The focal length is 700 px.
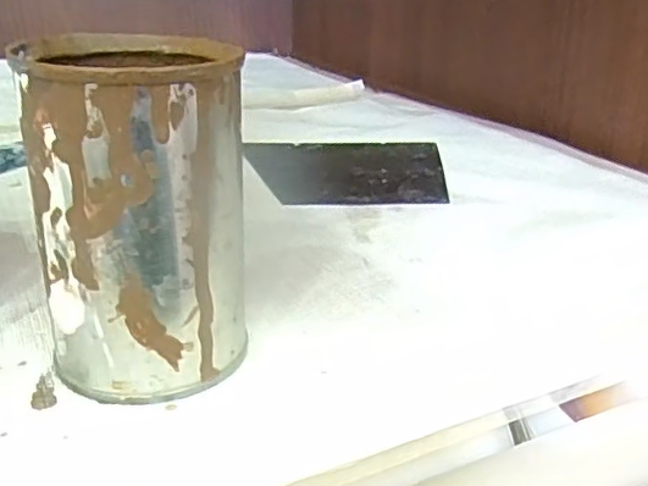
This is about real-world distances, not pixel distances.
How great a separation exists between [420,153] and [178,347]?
239 mm

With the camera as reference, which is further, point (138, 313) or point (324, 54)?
point (324, 54)

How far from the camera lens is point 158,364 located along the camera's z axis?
0.18 meters

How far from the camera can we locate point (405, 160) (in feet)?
1.22

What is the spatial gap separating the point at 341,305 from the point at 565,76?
0.28m

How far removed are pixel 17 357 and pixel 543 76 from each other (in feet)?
1.20

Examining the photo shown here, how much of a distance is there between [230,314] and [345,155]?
210 mm

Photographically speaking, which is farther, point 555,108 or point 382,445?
point 555,108

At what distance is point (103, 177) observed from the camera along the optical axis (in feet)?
0.52

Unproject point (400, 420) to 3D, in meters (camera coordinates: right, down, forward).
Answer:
(0.020, 0.046, 0.179)

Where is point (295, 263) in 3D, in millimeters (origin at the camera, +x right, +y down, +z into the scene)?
(-10, 7, 252)

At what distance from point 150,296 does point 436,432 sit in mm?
79

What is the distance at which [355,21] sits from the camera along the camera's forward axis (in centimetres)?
65.6

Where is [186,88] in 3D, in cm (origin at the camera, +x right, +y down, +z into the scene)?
(-3.1, -3.4, 15.6)

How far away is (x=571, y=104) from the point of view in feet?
1.40

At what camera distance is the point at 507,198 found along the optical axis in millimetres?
321

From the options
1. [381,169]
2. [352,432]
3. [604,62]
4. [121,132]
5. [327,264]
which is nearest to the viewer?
[121,132]

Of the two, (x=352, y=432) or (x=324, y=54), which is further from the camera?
(x=324, y=54)

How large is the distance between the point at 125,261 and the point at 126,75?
4.4cm

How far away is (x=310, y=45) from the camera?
29.47 inches

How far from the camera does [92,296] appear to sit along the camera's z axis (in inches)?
6.76

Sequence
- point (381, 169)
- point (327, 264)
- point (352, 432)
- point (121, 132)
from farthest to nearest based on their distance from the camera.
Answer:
point (381, 169) > point (327, 264) > point (352, 432) > point (121, 132)

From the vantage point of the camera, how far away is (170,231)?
6.60 inches
